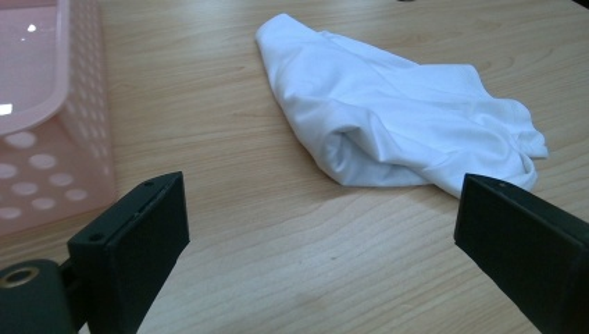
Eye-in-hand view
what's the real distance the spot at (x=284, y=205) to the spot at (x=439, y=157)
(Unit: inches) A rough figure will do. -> Around 4 in.
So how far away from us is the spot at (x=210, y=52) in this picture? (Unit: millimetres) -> The spot at (x=210, y=52) sits about 286 mm away.
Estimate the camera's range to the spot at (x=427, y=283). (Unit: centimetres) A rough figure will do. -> Depth: 17 cm.
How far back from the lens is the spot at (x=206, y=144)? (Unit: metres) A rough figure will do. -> Close to 0.22 m.
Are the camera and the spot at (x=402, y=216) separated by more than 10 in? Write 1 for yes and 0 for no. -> 0
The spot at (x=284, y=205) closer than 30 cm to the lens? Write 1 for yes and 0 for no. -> 1
